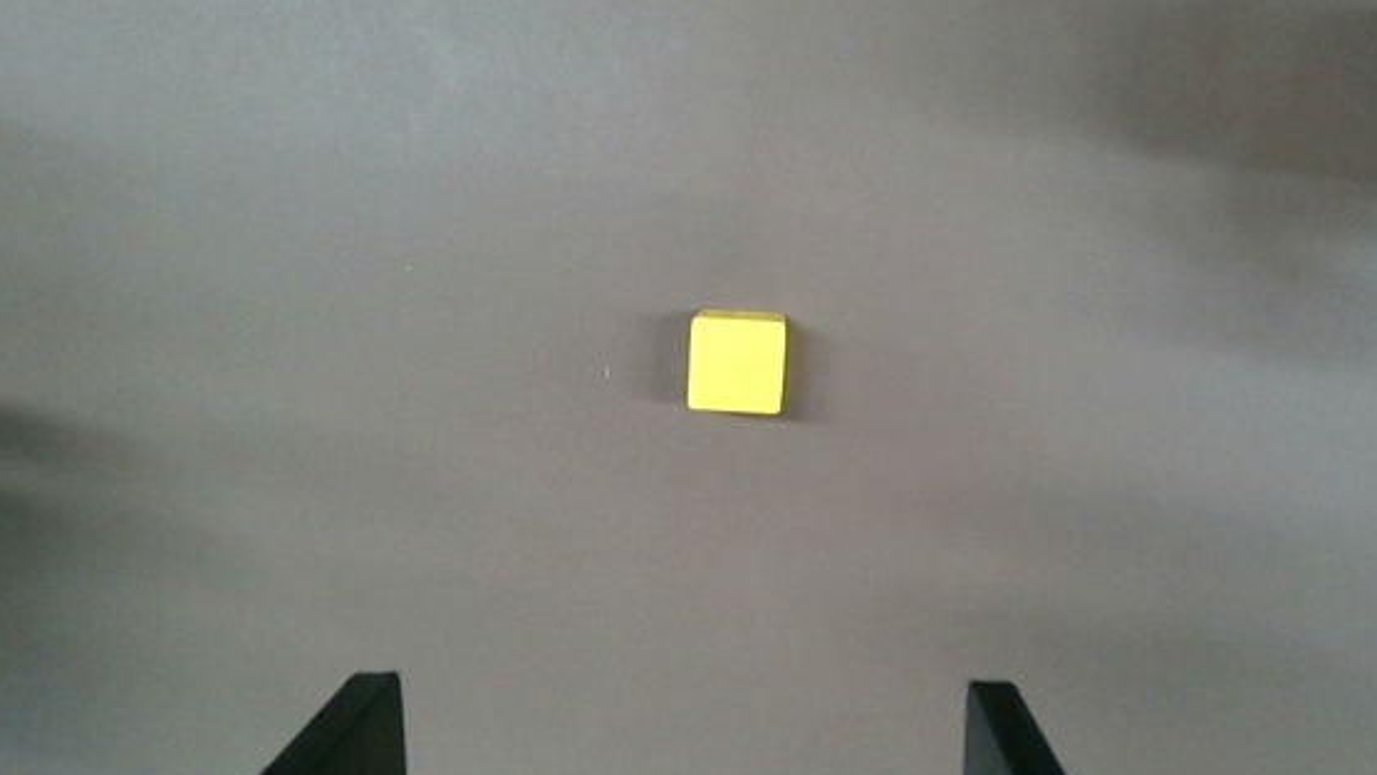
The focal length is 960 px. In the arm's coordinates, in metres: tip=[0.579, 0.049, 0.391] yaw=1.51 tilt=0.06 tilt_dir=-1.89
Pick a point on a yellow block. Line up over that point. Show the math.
Yellow block: pixel (736, 365)
Spot straight below the gripper: (766, 402)
Gap right in the picture: about -0.015 m
Gap up in the picture: about 0.020 m
Picture right, in the arm's axes = (cos(yaw), sin(yaw)) = (cos(1.51), sin(1.51)) = (0.061, 0.998)
Picture up, in the arm's axes = (-sin(yaw), cos(yaw)) = (-0.998, 0.061)
Move = gap right * picture right + gap up * picture up = -0.015 * (0.061, 0.998) + 0.020 * (-0.998, 0.061) = (-0.021, -0.014) m
New position = tip + move = (0.579, 0.049) + (-0.021, -0.014) = (0.558, 0.035) m
Length of the move = sqrt((-0.021)^2 + (-0.014)^2) = 0.025 m
Lined up before moving (within 0.02 m)? 0.025 >= 0.02, so no
